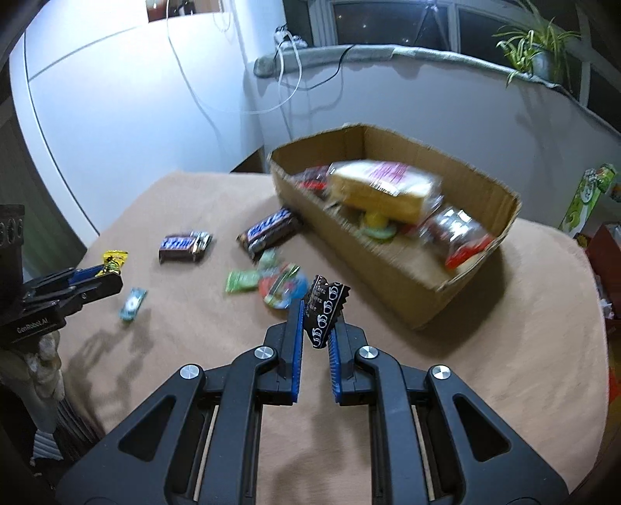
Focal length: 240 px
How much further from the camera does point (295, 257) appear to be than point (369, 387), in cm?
Roughly 17.3 cm.

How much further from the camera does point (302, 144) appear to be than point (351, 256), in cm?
Roughly 10.3 cm.

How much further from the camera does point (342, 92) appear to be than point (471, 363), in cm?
Roughly 42.4 cm.

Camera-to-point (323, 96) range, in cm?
Roughly 59.4 cm.

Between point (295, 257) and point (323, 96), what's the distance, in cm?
Roughly 56.6 cm.

